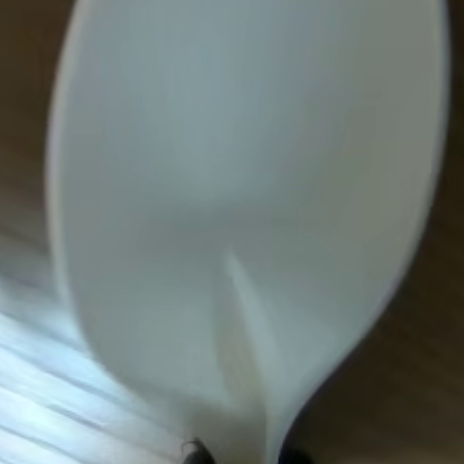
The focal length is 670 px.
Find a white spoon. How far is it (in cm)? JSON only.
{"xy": [248, 116], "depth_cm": 6.7}
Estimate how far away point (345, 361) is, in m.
0.087
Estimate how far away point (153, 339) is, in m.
0.082
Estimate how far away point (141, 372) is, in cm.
8.5
